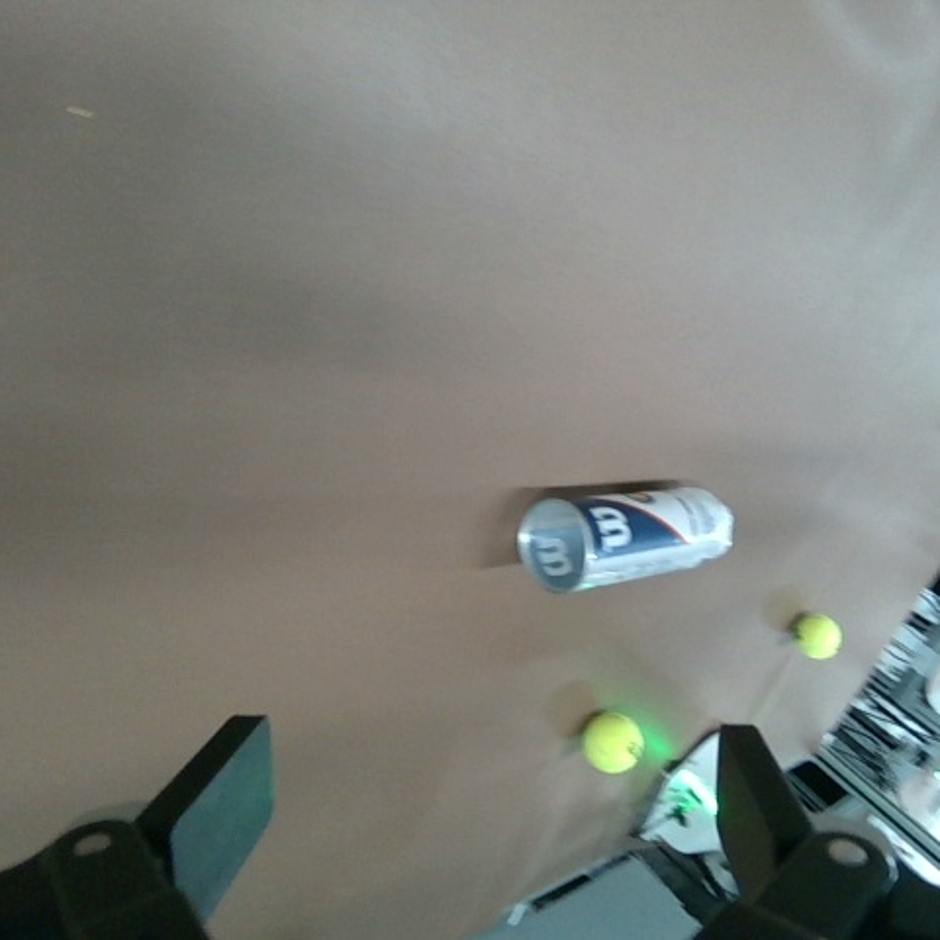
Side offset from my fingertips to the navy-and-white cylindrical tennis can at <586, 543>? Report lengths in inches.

right 1.7

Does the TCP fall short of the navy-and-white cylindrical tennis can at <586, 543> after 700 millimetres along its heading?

No.

